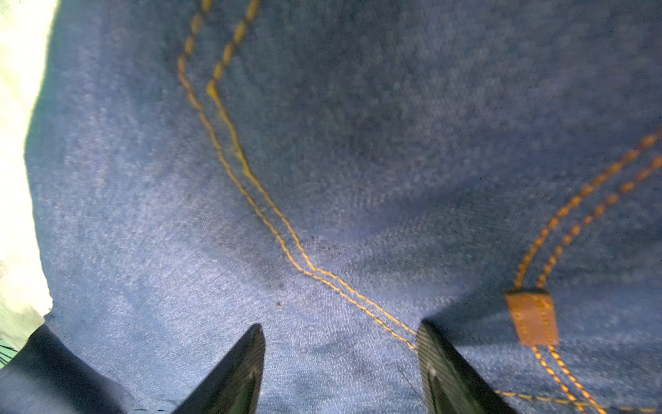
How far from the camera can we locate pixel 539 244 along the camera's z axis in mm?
61

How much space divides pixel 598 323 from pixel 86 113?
16.5 cm

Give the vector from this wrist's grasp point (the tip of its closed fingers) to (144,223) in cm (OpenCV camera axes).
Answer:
(-7.9, -4.3, 0.1)

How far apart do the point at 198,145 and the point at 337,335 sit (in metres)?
0.09

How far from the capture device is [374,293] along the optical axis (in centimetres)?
8.7

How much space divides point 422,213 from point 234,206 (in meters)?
0.06

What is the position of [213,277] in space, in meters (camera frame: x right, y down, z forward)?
(-0.058, 0.032, 0.108)

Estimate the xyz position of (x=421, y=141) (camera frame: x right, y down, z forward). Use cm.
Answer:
(1.9, -1.4, 5.5)

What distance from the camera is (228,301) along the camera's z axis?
0.12 meters

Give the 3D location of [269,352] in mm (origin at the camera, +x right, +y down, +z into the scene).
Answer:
(-40, 80, 133)

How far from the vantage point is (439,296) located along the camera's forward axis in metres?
0.08

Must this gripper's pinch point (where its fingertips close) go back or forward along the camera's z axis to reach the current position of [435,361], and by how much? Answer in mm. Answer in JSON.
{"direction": "back", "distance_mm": 19}

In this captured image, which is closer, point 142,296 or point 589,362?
point 589,362

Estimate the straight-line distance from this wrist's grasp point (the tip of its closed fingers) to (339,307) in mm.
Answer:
10

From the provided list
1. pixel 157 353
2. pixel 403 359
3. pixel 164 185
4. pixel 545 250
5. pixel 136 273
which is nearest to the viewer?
pixel 545 250

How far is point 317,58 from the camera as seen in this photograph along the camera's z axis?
51 mm

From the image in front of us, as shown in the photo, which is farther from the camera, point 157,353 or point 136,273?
point 157,353

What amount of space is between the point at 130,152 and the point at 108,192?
0.03 metres

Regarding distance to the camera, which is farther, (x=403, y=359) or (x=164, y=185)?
(x=403, y=359)

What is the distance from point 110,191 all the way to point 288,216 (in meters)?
0.07

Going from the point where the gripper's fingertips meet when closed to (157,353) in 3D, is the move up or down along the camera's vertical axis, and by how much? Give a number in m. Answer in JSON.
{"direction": "down", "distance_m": 0.067}

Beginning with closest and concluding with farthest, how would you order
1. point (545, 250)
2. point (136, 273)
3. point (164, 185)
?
point (545, 250), point (164, 185), point (136, 273)

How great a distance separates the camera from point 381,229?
0.233 ft

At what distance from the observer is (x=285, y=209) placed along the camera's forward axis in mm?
77

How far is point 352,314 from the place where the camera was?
0.10 metres

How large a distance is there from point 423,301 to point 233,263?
7.7 centimetres

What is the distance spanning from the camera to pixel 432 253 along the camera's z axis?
0.233 feet
